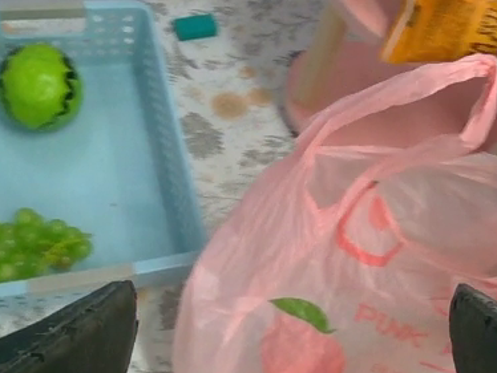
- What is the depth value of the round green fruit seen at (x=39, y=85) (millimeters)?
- 525 mm.
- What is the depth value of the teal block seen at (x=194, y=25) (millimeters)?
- 690 mm.
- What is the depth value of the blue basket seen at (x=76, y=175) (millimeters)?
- 570 mm.
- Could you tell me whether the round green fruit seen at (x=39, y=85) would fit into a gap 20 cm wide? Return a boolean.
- True
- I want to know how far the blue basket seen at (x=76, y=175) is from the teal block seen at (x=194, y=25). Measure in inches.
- 9.7 in.
